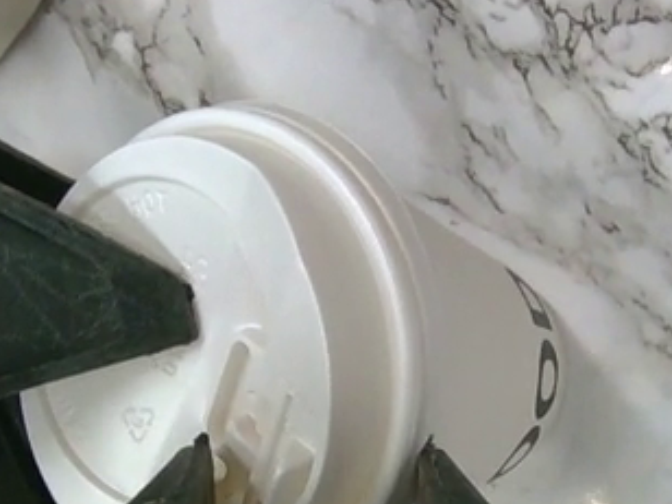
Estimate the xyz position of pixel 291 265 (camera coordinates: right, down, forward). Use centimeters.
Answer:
(-0.7, 0.2, 13.4)

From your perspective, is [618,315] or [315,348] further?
[618,315]

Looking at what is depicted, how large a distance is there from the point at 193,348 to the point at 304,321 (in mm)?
25

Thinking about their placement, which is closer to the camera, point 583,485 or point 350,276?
point 350,276

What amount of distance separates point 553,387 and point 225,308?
0.116m

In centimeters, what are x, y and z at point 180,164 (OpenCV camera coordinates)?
(-2.7, -1.4, 14.9)

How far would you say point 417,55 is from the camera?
0.267 m

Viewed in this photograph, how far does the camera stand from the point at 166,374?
5.84 inches

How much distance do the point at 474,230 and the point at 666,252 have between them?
5.4 cm

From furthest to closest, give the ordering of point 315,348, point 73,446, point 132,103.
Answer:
1. point 132,103
2. point 73,446
3. point 315,348

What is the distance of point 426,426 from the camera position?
13.9 cm

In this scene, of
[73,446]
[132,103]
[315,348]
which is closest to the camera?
[315,348]

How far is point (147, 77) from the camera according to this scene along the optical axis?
1.079ft

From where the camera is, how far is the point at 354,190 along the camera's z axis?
0.140 metres

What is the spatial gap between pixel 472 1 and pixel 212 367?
0.160 meters

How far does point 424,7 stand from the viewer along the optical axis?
26.7 cm

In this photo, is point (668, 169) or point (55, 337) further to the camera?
point (668, 169)

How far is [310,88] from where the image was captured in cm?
28.7

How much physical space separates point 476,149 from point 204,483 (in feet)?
0.500

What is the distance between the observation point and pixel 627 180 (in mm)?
227

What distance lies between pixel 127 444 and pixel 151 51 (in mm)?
210

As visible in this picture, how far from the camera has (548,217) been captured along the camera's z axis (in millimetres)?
237

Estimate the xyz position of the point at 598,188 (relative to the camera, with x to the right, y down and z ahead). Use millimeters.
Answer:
(70, -17, 231)
